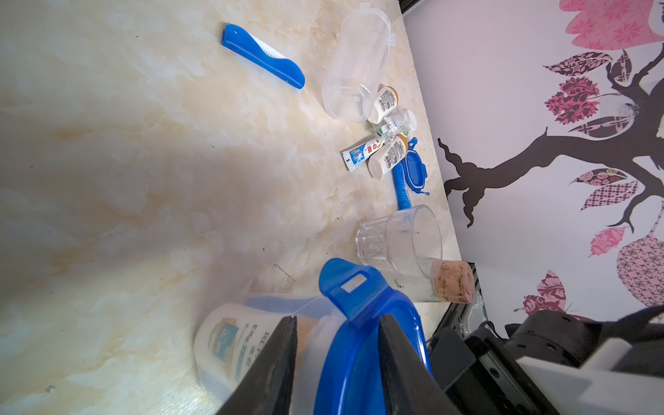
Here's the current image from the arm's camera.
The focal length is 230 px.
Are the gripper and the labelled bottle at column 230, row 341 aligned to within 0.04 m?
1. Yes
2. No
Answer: 2.
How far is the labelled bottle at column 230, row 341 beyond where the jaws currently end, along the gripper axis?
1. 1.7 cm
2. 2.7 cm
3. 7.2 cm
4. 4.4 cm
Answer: 2.
